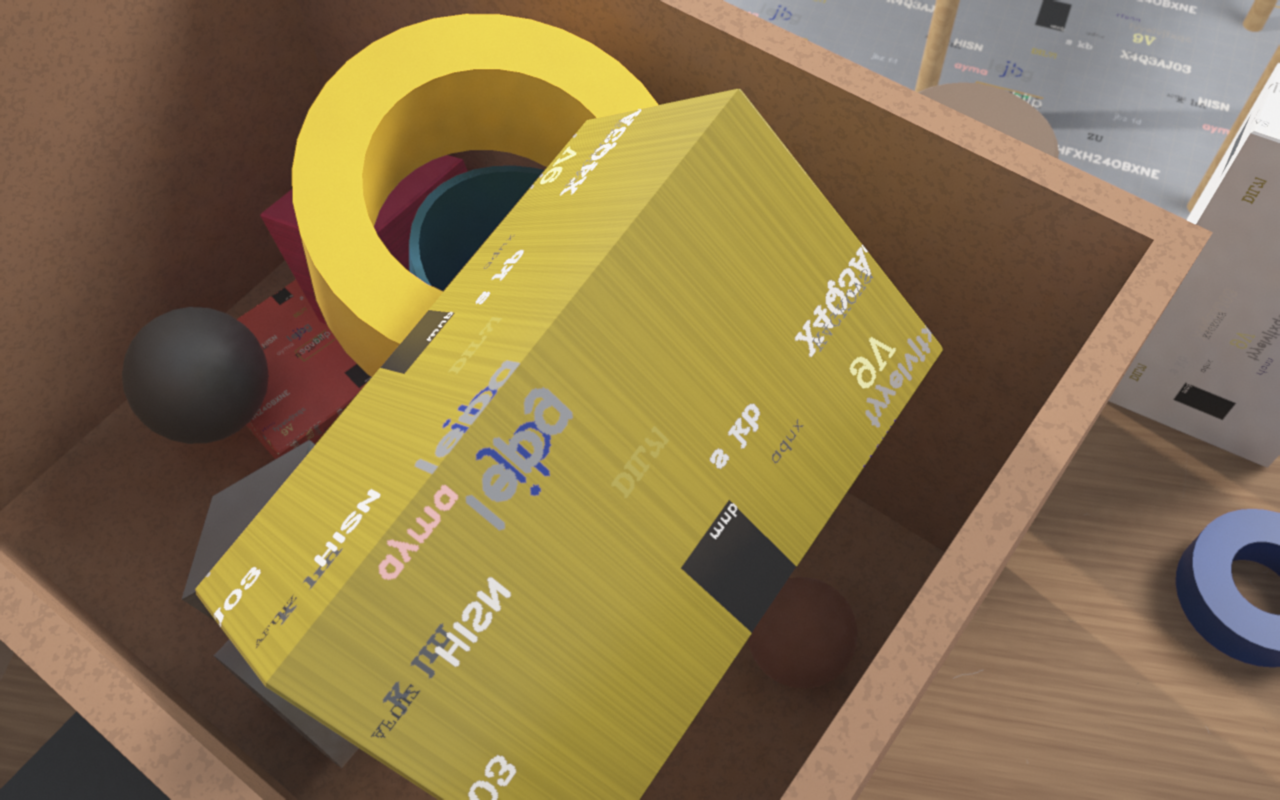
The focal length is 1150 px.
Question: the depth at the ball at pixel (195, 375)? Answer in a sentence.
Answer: It's about 44.9 centimetres away.

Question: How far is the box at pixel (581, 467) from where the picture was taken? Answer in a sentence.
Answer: It's about 24.3 centimetres away.

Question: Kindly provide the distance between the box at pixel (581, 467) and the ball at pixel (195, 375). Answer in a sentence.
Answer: My estimate is 26.4 centimetres.

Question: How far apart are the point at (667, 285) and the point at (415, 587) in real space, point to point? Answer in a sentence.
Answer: My estimate is 8.3 centimetres.

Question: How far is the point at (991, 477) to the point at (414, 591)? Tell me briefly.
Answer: 26.5 centimetres

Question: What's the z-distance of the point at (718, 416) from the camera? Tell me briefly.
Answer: Estimated at 26.0 centimetres.

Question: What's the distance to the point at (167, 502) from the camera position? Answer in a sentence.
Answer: Its depth is about 51.0 centimetres.

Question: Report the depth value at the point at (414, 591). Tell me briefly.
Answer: Depth: 22.6 centimetres.

